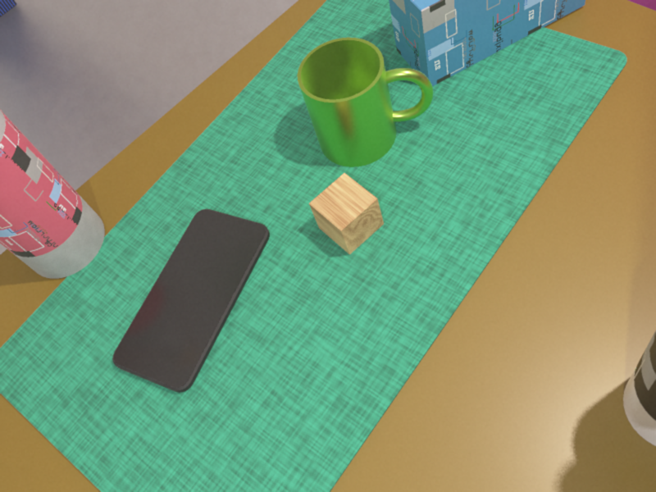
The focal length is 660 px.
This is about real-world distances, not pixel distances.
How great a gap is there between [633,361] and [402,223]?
203mm

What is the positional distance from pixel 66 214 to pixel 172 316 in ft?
0.417

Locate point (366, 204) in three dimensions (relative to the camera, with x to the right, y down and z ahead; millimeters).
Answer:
(30, -33, 521)

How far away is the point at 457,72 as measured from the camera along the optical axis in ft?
2.042

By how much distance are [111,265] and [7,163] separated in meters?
0.137

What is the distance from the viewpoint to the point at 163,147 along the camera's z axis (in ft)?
2.160

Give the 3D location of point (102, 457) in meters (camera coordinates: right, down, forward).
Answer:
(-0.173, 0.161, 0.502)

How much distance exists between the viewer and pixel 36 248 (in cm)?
55.5

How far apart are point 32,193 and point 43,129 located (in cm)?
139.8

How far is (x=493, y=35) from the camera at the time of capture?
606mm

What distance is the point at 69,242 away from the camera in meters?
0.571

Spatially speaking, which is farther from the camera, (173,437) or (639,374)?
(173,437)

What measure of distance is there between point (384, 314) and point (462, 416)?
0.097m

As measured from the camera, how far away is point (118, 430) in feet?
1.675

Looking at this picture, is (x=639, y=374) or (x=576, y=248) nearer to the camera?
(x=639, y=374)

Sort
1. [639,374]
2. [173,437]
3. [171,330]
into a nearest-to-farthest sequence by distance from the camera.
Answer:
[639,374] → [173,437] → [171,330]

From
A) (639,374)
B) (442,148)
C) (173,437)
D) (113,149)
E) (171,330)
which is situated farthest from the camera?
(113,149)

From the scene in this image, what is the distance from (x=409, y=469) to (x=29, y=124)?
168.1 centimetres

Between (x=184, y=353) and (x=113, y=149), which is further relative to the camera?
(x=113, y=149)

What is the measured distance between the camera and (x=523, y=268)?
0.511 meters

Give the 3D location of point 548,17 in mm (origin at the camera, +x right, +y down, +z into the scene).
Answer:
(209, -216, 623)

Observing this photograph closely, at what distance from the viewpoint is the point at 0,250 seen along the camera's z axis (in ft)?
5.218

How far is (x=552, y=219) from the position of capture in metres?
0.527
